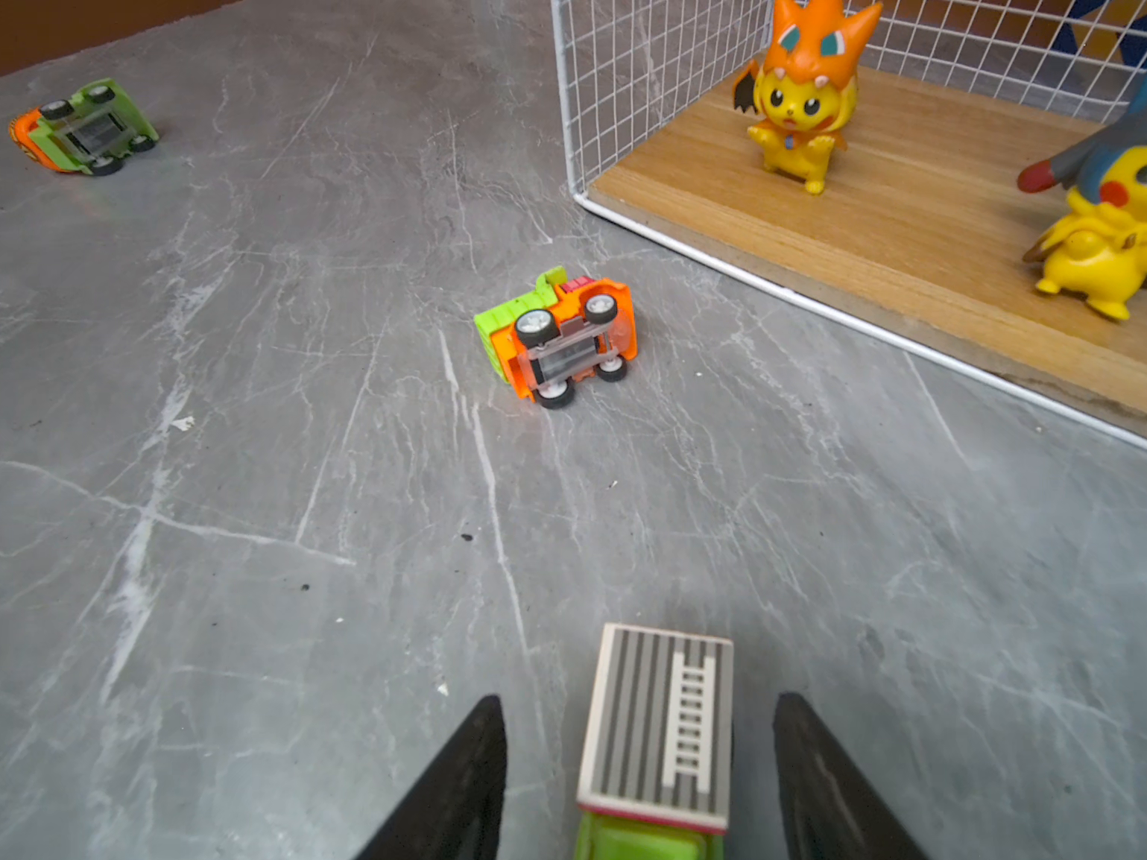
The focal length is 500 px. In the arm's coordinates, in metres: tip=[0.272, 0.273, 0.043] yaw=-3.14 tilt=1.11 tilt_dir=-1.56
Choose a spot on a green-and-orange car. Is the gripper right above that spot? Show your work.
Green-and-orange car: at (86, 127)
Spot straight below the gripper: (634, 718)
Gap right in the picture ≈ -0.285 m
Gap up in the picture ≈ 0.260 m
Picture right, in the arm's axes = (cos(yaw), sin(yaw)) = (cos(-3.14), sin(-3.14)) = (-1.000, -0.002)
Picture up, in the arm's axes = (-sin(yaw), cos(yaw)) = (0.002, -1.000)
Move = gap right · picture right + gap up · picture up = -0.285 · (-1.000, -0.002) + 0.260 · (0.002, -1.000) = (0.286, -0.259) m
Goal = tip + move = (0.272, 0.273) + (0.286, -0.259) = (0.558, 0.014) m
Distance to move = √(0.286² + (-0.259)²) = 0.386 m
Lined up (within 0.02 m)? 0.386 ≥ 0.02, so no
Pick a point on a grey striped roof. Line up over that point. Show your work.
Grey striped roof: at (654, 759)
Spot straight below the gripper: (634, 718)
Gap right in the picture ≈ 0.004 m
Gap up in the picture ≈ -0.007 m
Picture right, in the arm's axes = (cos(yaw), sin(yaw)) = (cos(-3.14), sin(-3.14)) = (-1.000, -0.002)
Picture up, in the arm's axes = (-sin(yaw), cos(yaw)) = (0.002, -1.000)
Move = gap right · picture right + gap up · picture up = 0.004 · (-1.000, -0.002) + (-0.007) · (0.002, -1.000) = (-0.004, 0.007) m
Goal = tip + move = (0.272, 0.273) + (-0.004, 0.007) = (0.268, 0.280) m
Distance to move = √((-0.004)² + 0.007²) = 0.008 m
Lined up before the move (within 0.02 m)? 0.008 < 0.02, so yes
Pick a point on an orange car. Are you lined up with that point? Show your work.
Orange car: at (557, 341)
Spot straight below the gripper: (634, 718)
Gap right in the picture ≈ -0.025 m
Gap up in the picture ≈ 0.104 m
Picture right, in the arm's axes = (cos(yaw), sin(yaw)) = (cos(-3.14), sin(-3.14)) = (-1.000, -0.002)
Picture up, in the arm's axes = (-sin(yaw), cos(yaw)) = (0.002, -1.000)
Move = gap right · picture right + gap up · picture up = -0.025 · (-1.000, -0.002) + 0.104 · (0.002, -1.000) = (0.025, -0.104) m
Goal = tip + move = (0.272, 0.273) + (0.025, -0.104) = (0.297, 0.169) m
Distance to move = √(0.025² + (-0.104)²) = 0.107 m
Lined up (within 0.02 m)? 0.107 ≥ 0.02, so no
